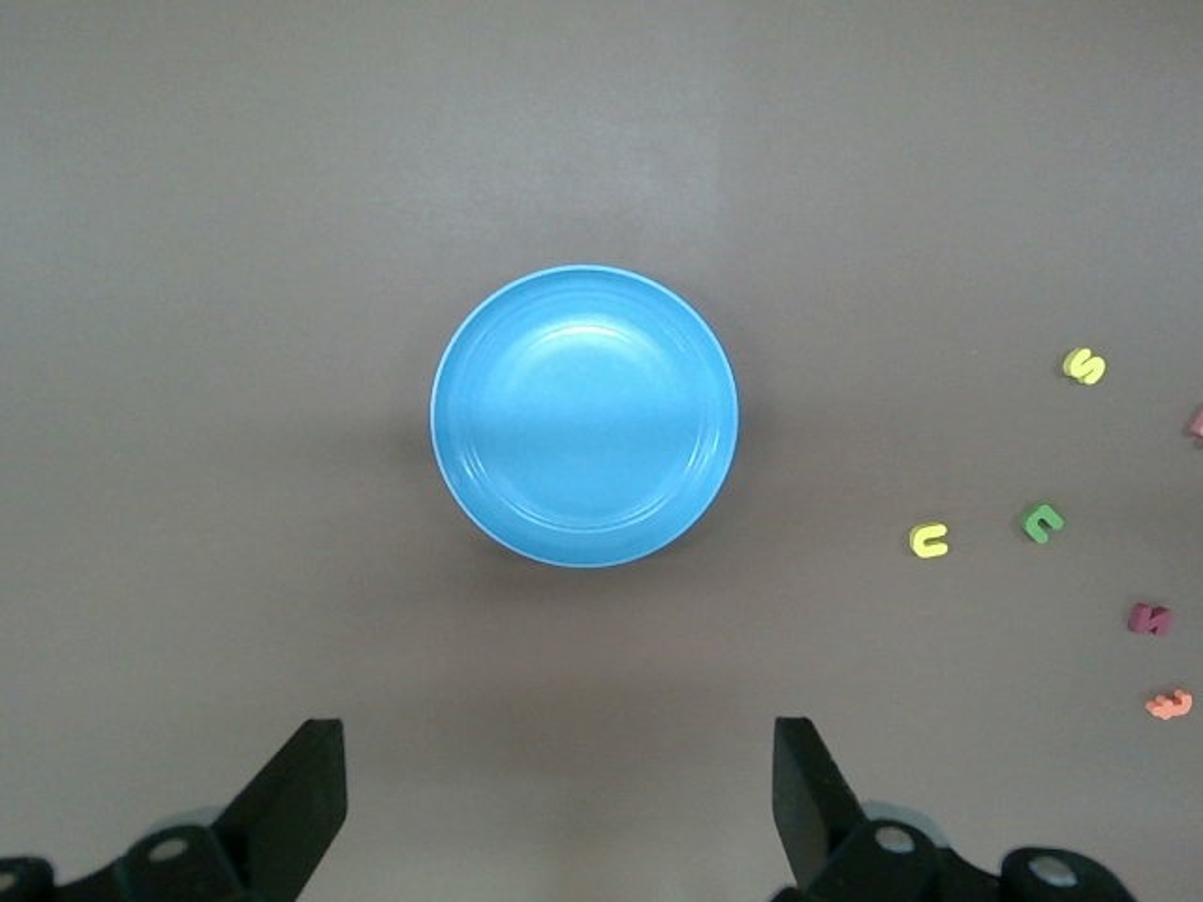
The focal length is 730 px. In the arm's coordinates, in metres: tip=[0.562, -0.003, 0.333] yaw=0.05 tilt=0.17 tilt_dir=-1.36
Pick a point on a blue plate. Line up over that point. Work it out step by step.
Blue plate: at (587, 408)
Spot straight below the gripper: (576, 426)
Error right in the image ≈ 0.008 m
Error up in the image ≈ 0.012 m
Image right, in the arm's axes = (cos(yaw), sin(yaw)) = (cos(0.05), sin(0.05)) = (0.999, 0.050)
Image up, in the arm's axes = (-sin(yaw), cos(yaw)) = (-0.050, 0.999)
Move = error right × image right + error up × image up = 0.008 × (0.999, 0.050) + 0.012 × (-0.050, 0.999) = (0.007, 0.012) m
Goal = tip + move = (0.562, -0.003) + (0.007, 0.012) = (0.569, 0.009) m
Length of the move = √(0.007² + 0.012²) = 0.014 m
Already lined up (within 0.02 m)? 0.014 < 0.02, so yes
